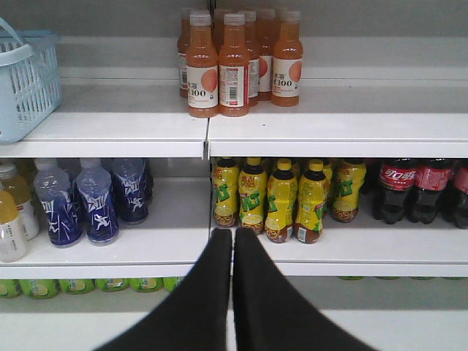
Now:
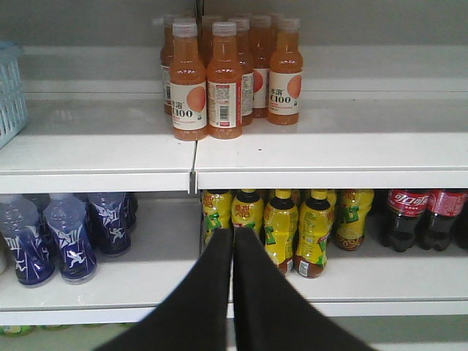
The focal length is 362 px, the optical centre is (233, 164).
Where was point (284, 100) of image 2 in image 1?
[286, 84]
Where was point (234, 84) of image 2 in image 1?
[242, 67]
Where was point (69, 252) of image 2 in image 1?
[96, 216]
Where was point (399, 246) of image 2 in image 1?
[389, 218]
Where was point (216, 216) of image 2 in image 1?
[225, 187]
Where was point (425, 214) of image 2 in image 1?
[413, 189]
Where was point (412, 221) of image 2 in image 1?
[401, 195]
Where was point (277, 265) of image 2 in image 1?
[278, 230]
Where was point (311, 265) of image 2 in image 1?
[308, 231]
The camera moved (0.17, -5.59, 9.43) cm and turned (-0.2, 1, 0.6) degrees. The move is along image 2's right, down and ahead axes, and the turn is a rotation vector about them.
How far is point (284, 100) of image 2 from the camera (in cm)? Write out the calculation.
In image 1: (286, 84)
Lens distortion: small
With the camera's turn undone = (286, 84) rotated by (0.2, -1, -0.6) degrees = (279, 82)
Shift in y = 82 - 100 = -18 px
Pixels from centre = 82 - 164 = -82 px
Depth = (focal length * move down - pixels from centre * move ahead) / shift = (362 * (-5.59) - (-82) * 9.43) / (-18) = (-2023.58 - (-773.26)) / (-18) = -1250.32 / (-18) = 69.5 cm
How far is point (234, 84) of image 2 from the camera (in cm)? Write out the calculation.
In image 1: (242, 67)
Lens distortion: small
With the camera's turn undone = (242, 67) rotated by (0.2, -1, -0.6) degrees = (235, 66)
Shift in y = 66 - 84 = -18 px
Pixels from centre = 66 - 164 = -98 px
Depth = (focal length * move down - pixels from centre * move ahead) / shift = (362 * (-5.59) - (-98) * 9.43) / (-18) = (-2023.58 - (-924.14)) / (-18) = -1099.44 / (-18) = 61.1 cm
